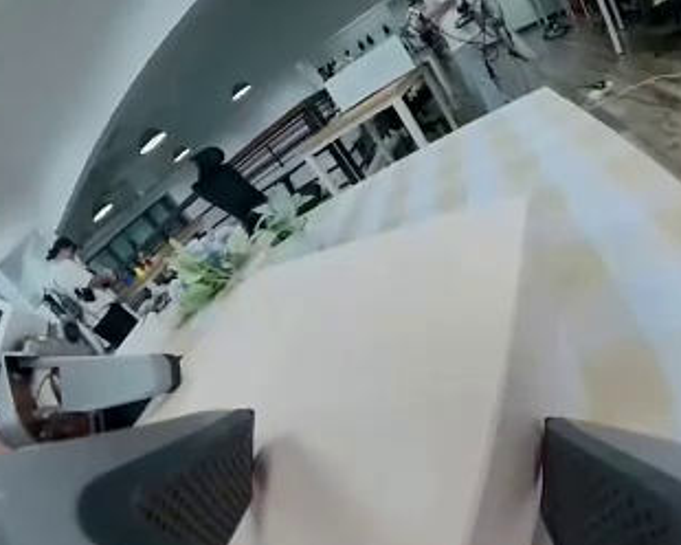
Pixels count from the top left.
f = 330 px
> Is the spot at (640, 49) less than 4.3 metres away from where the picture was taken?
Yes.
> What distance is the spot at (673, 128) from the camera at? In m, please.
Close to 1.04 metres.
> Determine the distance from the spot at (666, 357) to the spot at (653, 67). In m, please.
It's about 2.88 metres.
> Guess how far the spot at (653, 67) is from the lens. In m, please.
About 1.47 metres.
> Of the spot at (664, 328) and the spot at (108, 69), which is a longer way from the camera?
The spot at (108, 69), it's more distant.
> Say the depth of the spot at (666, 357). In m, please.
Somewhere near 0.09 metres.
